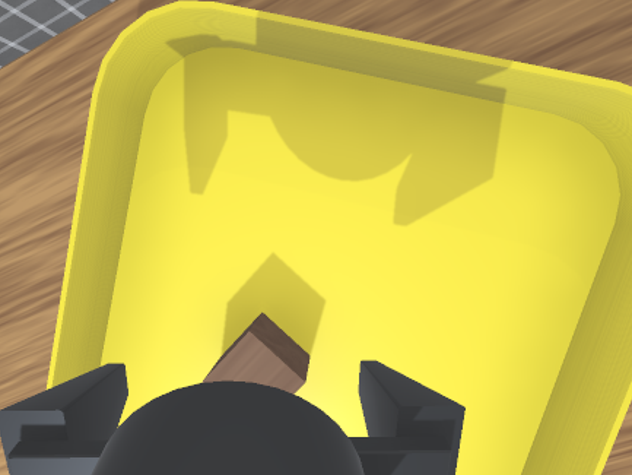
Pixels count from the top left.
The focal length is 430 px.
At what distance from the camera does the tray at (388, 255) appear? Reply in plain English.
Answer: Measured from the camera, the tray at (388, 255) is 218 mm away.
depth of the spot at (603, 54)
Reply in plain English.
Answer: The camera sees the spot at (603, 54) at a depth of 211 mm.
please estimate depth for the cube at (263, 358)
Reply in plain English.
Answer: The estimated depth of the cube at (263, 358) from the camera is 190 mm.
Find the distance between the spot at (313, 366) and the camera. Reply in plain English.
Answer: The distance from the camera to the spot at (313, 366) is 225 mm.
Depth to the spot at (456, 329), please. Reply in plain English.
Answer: The image puts the spot at (456, 329) at a depth of 220 mm.
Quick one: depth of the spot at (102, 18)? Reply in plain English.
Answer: The depth of the spot at (102, 18) is 218 mm.
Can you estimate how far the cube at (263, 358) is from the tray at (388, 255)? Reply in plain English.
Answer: A string stretched from the tray at (388, 255) to the cube at (263, 358) would measure 80 mm.
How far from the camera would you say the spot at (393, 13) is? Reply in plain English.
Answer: The scene depth at the spot at (393, 13) is 213 mm.
